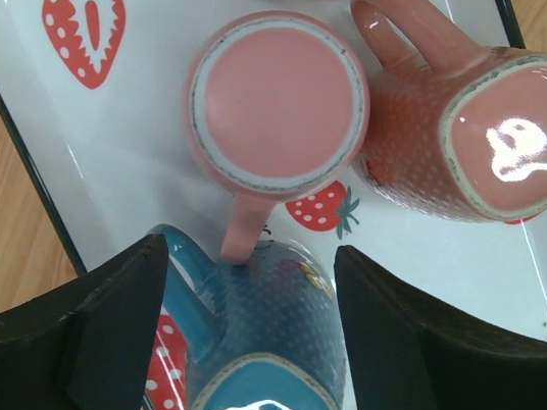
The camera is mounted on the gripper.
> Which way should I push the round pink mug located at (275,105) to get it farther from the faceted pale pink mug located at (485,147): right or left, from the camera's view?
Left.
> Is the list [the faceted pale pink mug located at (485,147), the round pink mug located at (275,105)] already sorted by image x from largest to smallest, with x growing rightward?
Yes.
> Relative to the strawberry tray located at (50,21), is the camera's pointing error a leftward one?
No.
